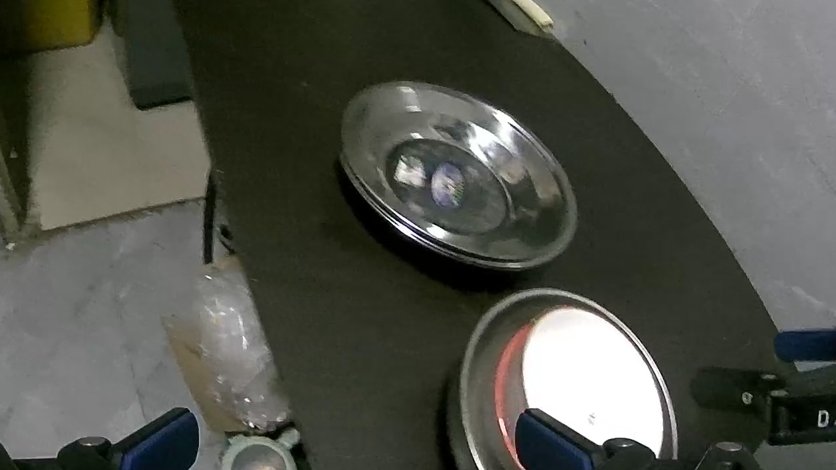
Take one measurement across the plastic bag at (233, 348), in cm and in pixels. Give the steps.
True size ≈ 25.1 cm
Edge pixels: (206, 266), (261, 430)
Apparent size = √((261 - 206)² + (430 - 266)²) = 173 px
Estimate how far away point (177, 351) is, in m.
0.66
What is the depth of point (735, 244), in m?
0.42
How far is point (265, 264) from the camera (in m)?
0.26
